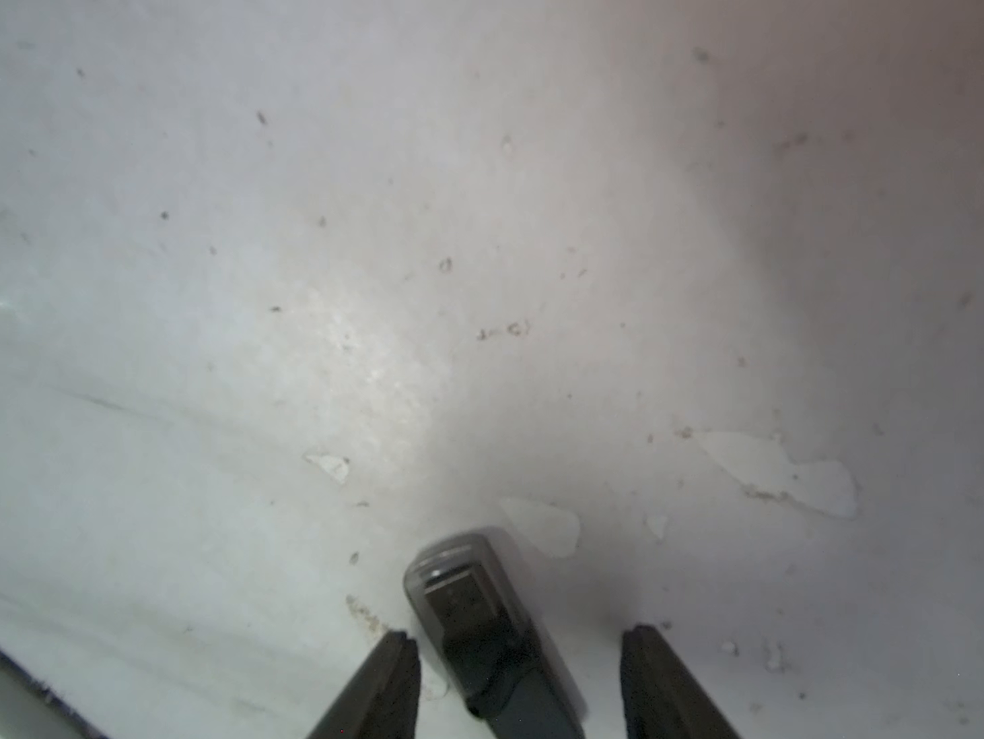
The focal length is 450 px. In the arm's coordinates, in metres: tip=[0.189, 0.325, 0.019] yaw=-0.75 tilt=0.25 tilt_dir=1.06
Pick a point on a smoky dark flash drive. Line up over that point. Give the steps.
Smoky dark flash drive: at (480, 630)
Where the gripper would land: (519, 655)
Offset right in the image ≈ -0.008 m
Offset up in the image ≈ 0.006 m
Image right, in the arm's axes = (cos(yaw), sin(yaw)) = (cos(-0.75), sin(-0.75)) = (0.732, -0.682)
Image up, in the arm's axes = (-sin(yaw), cos(yaw)) = (0.682, 0.732)
Move = offset right · image right + offset up · image up = -0.008 · (0.732, -0.682) + 0.006 · (0.682, 0.732) = (-0.002, 0.010) m
Goal = tip + move = (0.189, 0.325) + (-0.002, 0.010) = (0.187, 0.335) m
Length of the move = √((-0.002)² + 0.010²) = 0.010 m
Lined up before moving (within 0.02 m)? 0.010 < 0.02, so yes
